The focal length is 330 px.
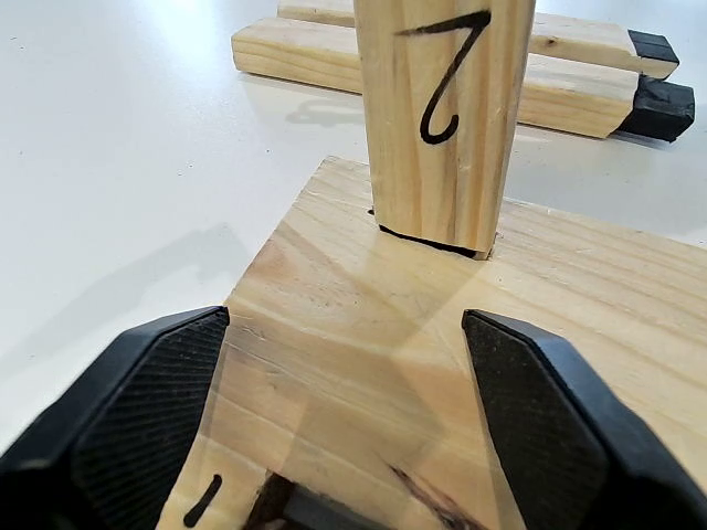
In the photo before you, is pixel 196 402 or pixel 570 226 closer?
pixel 196 402

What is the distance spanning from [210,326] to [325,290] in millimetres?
35

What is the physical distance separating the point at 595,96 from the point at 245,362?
0.19 metres

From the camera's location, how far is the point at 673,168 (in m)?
0.16

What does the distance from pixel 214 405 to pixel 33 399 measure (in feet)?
0.23

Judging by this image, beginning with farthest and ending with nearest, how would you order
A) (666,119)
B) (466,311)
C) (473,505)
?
(666,119)
(466,311)
(473,505)

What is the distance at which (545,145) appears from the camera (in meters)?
0.17

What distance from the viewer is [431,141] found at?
89mm

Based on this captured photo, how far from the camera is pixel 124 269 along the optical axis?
0.14 meters

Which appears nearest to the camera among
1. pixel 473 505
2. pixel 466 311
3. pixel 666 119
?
pixel 473 505

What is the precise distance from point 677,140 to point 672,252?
10.4 cm

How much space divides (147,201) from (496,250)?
152mm

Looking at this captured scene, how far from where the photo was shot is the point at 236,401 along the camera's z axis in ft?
0.30

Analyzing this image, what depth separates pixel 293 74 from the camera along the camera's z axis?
202 mm

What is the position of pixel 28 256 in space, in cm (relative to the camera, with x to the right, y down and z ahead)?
(-13.6, -1.4, 13.9)

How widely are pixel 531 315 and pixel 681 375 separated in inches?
1.57

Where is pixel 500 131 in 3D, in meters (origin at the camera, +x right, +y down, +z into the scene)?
(0.036, -0.039, 0.083)

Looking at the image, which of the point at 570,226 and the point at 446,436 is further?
the point at 570,226

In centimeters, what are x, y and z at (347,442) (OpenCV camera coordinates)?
(-0.1, 3.8, 8.4)

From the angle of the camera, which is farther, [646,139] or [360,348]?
[646,139]

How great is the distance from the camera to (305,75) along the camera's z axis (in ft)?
0.66

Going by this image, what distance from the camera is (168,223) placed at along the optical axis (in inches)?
5.82

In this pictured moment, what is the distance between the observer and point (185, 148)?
0.17m
